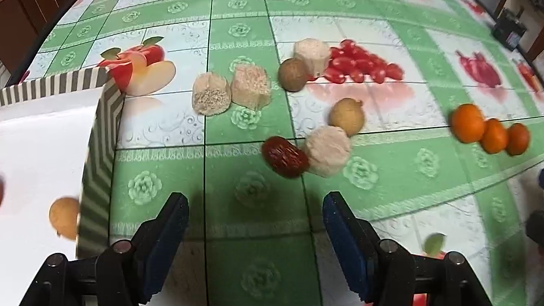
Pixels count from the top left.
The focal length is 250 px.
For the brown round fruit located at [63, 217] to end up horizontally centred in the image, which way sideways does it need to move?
right
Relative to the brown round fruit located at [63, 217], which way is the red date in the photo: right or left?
right
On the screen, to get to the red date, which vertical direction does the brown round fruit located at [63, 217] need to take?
up
